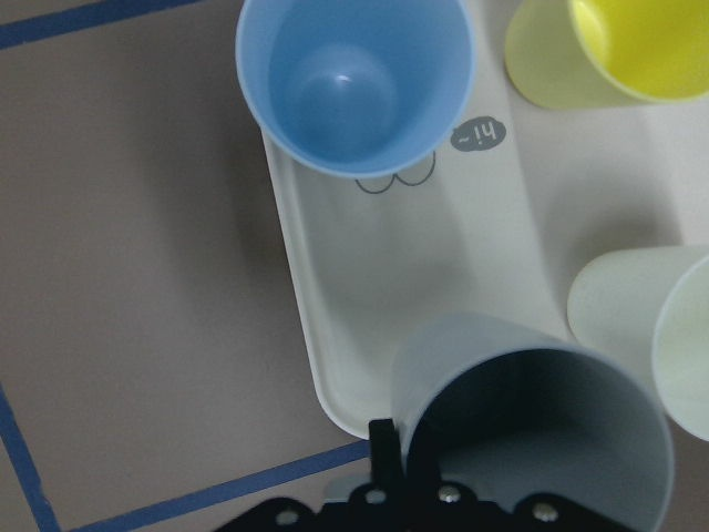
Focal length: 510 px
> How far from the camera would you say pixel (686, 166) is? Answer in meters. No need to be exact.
Estimated at 0.25 m.
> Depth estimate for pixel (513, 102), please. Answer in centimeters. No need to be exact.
Depth: 24 cm.
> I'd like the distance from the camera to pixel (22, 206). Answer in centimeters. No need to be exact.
I'd estimate 23 cm.
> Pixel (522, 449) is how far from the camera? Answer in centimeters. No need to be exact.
Pixel (522, 449) sits about 20 cm away.
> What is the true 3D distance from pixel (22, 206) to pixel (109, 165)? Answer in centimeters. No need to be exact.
Roughly 4 cm.
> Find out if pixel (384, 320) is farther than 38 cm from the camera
No.
